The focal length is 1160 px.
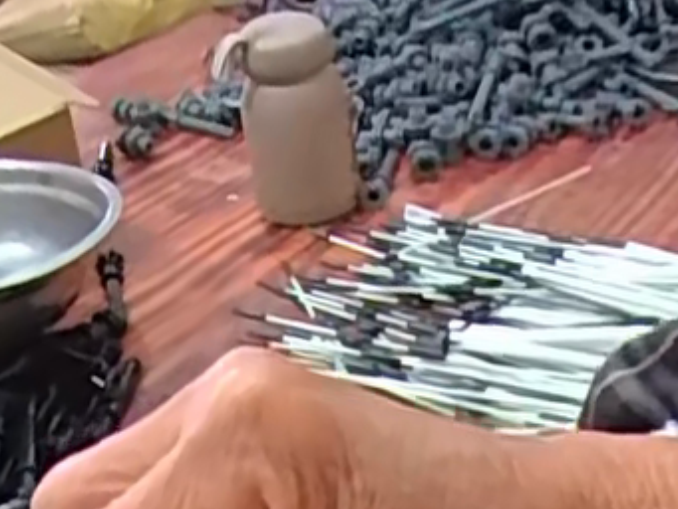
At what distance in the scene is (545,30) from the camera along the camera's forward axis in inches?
38.84

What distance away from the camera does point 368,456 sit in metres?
0.215

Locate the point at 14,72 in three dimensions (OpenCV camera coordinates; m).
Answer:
(-0.278, -0.156, 0.995)

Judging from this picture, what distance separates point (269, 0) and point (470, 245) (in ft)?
2.623

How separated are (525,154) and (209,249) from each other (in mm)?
253

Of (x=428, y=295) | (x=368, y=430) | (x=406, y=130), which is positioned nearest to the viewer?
(x=368, y=430)

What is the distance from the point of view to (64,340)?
2.361ft

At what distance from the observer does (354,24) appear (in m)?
1.047

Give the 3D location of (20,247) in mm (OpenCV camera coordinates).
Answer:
(-212, -5, 768)

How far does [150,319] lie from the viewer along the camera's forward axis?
0.755 meters

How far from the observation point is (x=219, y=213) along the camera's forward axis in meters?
0.899

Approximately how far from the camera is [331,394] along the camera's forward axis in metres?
0.220

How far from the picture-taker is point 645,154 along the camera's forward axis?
2.840 feet

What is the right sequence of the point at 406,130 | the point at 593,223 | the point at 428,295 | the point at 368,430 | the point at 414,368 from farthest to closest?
the point at 406,130, the point at 593,223, the point at 428,295, the point at 414,368, the point at 368,430

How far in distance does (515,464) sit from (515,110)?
713mm

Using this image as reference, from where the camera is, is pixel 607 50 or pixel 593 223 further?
pixel 607 50

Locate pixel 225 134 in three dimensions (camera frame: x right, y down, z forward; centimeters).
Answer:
(-10.0, -10.6, 102.3)

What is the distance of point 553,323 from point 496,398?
0.202ft

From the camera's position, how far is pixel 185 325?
735 millimetres

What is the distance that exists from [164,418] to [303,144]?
0.593 metres

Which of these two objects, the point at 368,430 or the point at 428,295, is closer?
the point at 368,430

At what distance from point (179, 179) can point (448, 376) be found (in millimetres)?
433

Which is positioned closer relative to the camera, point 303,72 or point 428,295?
point 428,295
